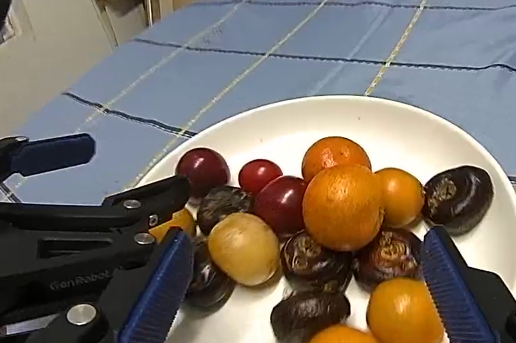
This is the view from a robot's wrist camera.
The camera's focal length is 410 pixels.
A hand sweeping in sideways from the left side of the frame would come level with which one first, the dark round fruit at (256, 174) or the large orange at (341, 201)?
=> the dark round fruit
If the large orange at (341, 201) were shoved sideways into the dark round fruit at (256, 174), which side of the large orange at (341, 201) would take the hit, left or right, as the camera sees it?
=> left
